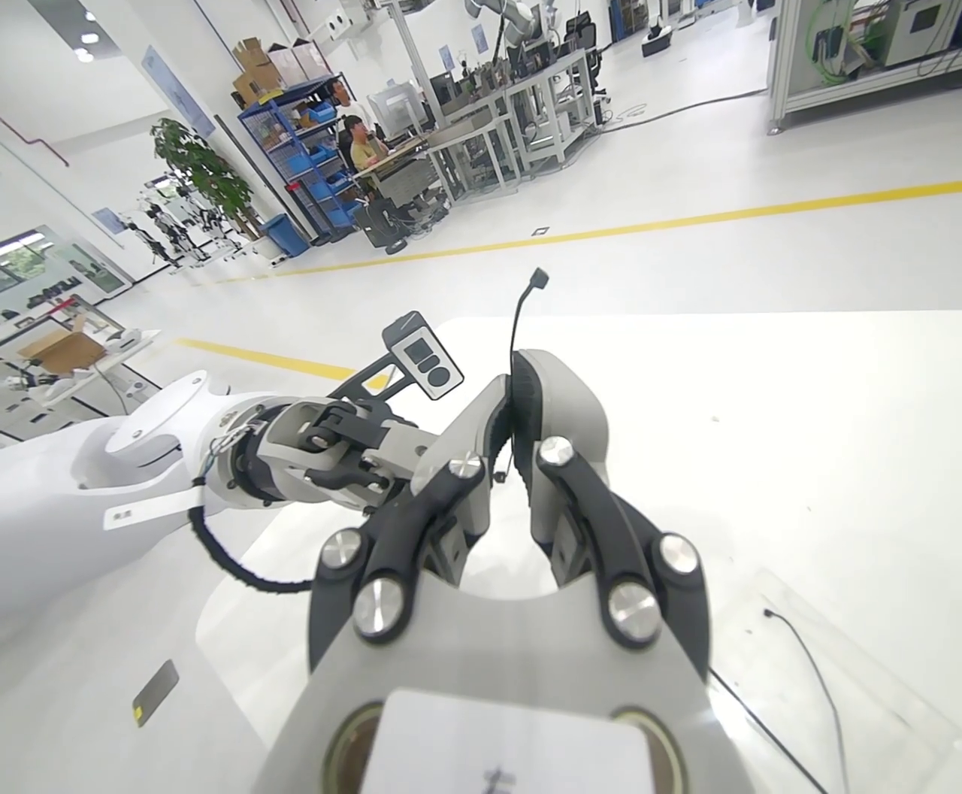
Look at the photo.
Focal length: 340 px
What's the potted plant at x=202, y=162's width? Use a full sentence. The potted plant at x=202, y=162 is roughly 50.1 cm across.
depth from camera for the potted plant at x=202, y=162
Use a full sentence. In camera coordinates, the potted plant at x=202, y=162 has a depth of 414.2 cm.
